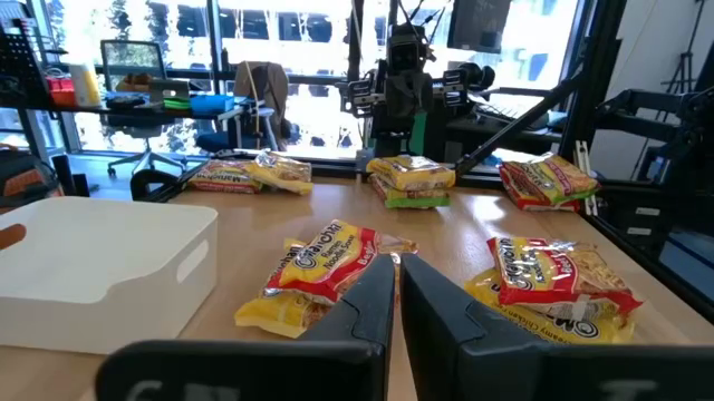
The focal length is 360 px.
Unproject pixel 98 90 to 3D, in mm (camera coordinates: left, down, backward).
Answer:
(1446, -629, -1977)

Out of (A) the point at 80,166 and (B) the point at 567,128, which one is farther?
(A) the point at 80,166

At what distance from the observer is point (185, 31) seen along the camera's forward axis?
3182mm

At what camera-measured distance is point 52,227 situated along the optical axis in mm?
386

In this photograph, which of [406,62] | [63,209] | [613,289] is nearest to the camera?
[613,289]

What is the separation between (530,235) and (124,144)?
4017 mm

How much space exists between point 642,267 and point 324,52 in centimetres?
313.7

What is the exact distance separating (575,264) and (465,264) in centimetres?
13.8

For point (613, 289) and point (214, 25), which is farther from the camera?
point (214, 25)

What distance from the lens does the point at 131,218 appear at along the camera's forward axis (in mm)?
399

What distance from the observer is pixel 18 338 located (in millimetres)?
299

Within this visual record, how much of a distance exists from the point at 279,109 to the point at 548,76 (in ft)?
7.927

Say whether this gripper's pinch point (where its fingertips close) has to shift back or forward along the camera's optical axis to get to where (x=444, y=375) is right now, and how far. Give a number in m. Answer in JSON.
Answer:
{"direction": "back", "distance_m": 0.045}

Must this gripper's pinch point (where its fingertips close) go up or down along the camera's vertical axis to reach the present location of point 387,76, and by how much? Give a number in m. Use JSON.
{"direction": "up", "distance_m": 0.223}

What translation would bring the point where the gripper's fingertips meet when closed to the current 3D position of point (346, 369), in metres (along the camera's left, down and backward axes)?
(0.011, -0.003, 0.074)

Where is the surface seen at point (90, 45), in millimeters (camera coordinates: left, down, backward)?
(2416, -1432, -3206)

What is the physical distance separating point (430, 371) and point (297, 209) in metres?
0.551

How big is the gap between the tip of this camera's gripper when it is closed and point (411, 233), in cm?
44.6

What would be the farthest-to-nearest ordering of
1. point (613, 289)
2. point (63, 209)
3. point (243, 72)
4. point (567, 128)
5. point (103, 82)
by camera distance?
point (103, 82) → point (243, 72) → point (567, 128) → point (63, 209) → point (613, 289)

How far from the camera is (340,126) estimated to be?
3.320 metres

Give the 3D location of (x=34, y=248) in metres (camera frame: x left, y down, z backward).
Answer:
(0.339, 0.046, -0.372)

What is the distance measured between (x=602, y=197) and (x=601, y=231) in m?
0.190

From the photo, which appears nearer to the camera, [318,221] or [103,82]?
[318,221]

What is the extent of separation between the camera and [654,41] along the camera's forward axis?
2.538 meters

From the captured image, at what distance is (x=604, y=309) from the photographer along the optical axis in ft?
1.034

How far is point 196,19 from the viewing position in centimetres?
314.5

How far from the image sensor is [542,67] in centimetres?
322.6
